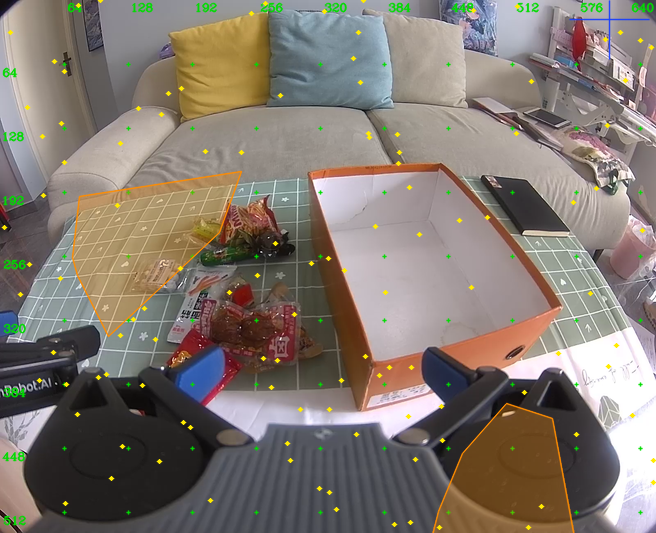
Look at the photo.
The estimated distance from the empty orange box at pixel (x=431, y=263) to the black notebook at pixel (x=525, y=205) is 32.0 cm.
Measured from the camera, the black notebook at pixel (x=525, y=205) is 54.9 cm away.
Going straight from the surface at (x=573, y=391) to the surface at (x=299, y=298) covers 36.3 cm.
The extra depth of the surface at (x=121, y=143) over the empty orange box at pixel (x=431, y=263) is 32.1 cm.
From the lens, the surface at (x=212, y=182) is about 66.7 cm away.
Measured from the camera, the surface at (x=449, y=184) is 43.0 cm away.
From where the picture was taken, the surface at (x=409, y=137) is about 78.5 cm away.
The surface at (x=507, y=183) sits 61.3 cm from the camera.
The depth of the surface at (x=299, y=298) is 41.0 cm.
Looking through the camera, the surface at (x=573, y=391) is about 6.4 cm away.
